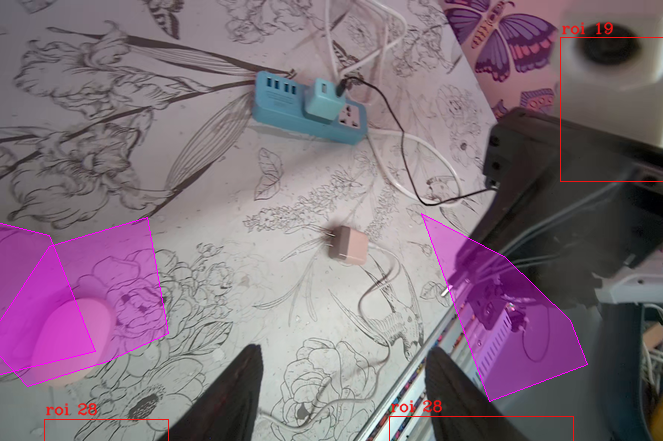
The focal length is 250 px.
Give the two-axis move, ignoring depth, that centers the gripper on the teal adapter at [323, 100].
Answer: 26 mm left, then 72 mm up
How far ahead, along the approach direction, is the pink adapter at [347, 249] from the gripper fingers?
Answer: 206 mm
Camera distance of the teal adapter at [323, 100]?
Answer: 290 mm
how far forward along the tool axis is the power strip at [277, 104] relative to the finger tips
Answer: 273 mm
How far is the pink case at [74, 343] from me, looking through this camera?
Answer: 198 mm
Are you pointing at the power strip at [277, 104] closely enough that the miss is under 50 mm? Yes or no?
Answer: no
